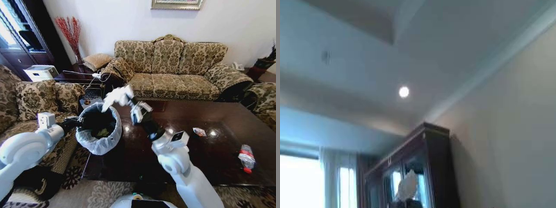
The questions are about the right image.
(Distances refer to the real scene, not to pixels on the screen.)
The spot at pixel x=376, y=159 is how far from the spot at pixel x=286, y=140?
approximately 151 cm
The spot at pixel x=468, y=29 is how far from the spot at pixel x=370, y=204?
approximately 233 cm
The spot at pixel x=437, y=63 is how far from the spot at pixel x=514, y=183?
approximately 120 cm
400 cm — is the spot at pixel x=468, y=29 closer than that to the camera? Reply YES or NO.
YES
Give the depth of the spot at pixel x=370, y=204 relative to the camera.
approximately 337 cm
